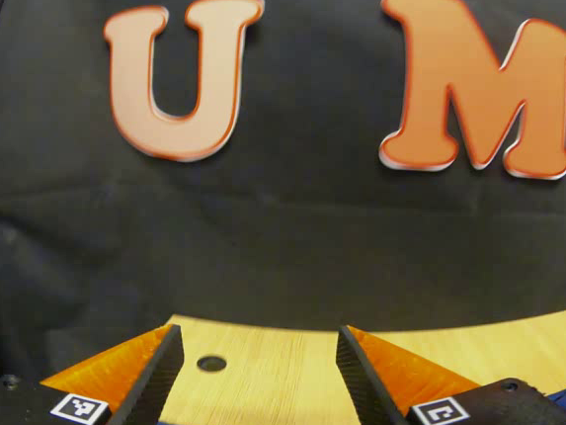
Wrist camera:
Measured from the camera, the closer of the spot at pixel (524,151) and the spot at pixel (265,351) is the spot at pixel (524,151).
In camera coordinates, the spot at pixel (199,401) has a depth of four hundred thirty-eight millimetres.
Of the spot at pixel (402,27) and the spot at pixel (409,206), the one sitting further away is the spot at pixel (409,206).
